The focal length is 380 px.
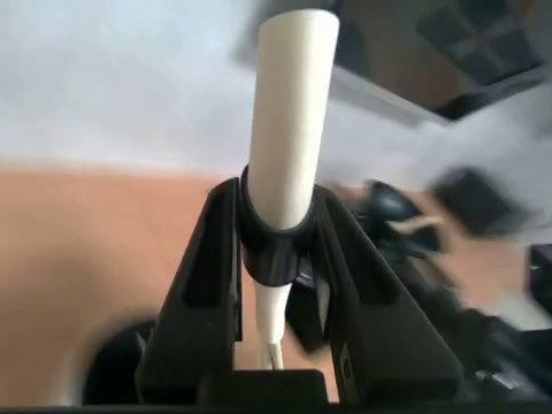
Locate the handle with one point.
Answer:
(290, 104)

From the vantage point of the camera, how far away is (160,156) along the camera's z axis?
2.633 feet

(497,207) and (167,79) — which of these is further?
(497,207)

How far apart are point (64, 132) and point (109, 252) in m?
0.230

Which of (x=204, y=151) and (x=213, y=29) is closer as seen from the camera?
(x=213, y=29)

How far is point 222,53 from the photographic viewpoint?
68.9 centimetres

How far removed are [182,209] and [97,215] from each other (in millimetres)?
188

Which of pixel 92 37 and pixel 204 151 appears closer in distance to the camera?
pixel 92 37

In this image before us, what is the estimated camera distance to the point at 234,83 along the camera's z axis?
0.761 m

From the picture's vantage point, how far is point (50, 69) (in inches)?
20.92

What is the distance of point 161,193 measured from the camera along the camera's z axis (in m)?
0.774

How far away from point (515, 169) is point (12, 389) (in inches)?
64.64

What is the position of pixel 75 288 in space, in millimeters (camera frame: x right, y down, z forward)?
(-292, 118, 516)

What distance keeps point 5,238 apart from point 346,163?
3.170ft

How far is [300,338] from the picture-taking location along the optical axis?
714 millimetres

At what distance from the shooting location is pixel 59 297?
0.492 meters

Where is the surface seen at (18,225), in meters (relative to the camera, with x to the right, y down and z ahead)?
(-0.386, 0.028, 0.526)

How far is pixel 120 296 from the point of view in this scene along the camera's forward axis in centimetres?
55.2
